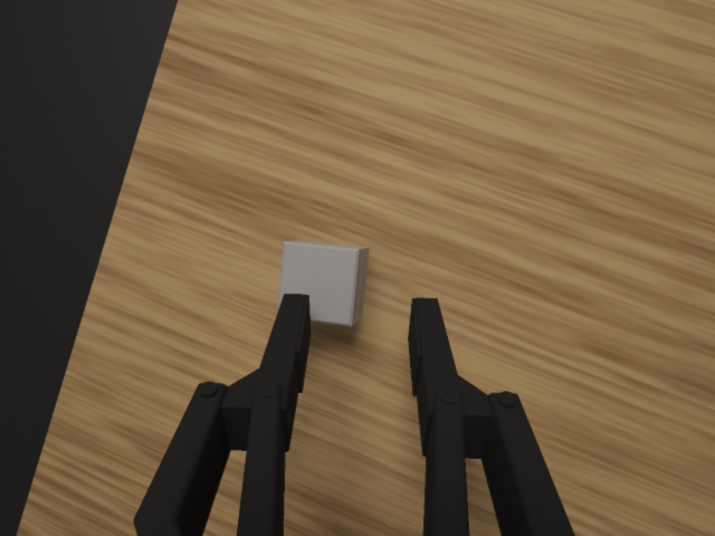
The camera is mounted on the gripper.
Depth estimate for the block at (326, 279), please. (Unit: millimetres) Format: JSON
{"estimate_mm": 178}
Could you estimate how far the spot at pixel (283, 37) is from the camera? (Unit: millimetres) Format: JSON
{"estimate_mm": 203}
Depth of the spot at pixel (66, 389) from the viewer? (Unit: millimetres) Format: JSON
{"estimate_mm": 229}
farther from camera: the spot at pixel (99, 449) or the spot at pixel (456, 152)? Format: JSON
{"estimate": "spot at pixel (99, 449)"}
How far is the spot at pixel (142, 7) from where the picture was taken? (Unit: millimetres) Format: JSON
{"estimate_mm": 214}
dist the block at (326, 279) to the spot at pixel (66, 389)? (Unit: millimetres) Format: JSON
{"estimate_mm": 141}
